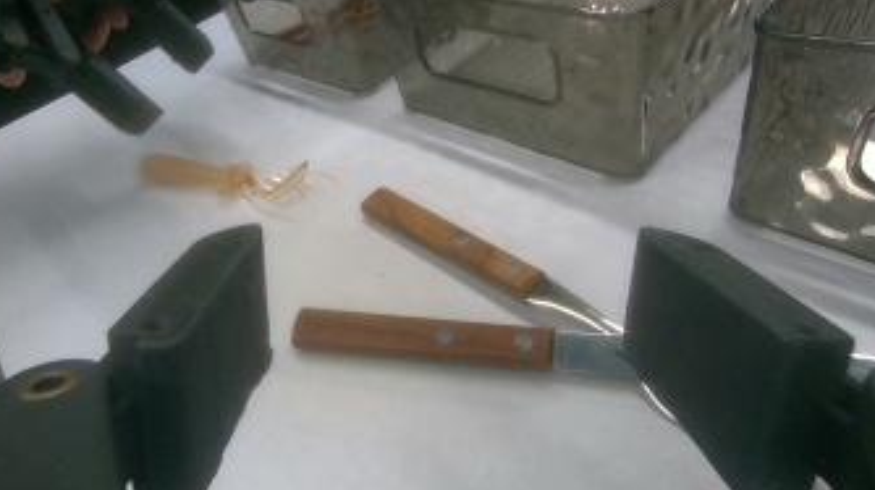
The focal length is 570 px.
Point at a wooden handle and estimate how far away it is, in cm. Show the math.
Location: (331, 331)
Opposite edges: (294, 328), (550, 349)
Size in pixels = √((550 − 294)² + (349 − 328)²) = 257 px
Actual size ≈ 9.5 cm
Depth = focal length × actual size / size in pixels = 570 × 9.5 / 257 = 21.1 cm
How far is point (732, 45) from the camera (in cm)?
25.9
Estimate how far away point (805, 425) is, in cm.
6.7
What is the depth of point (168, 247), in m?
0.299
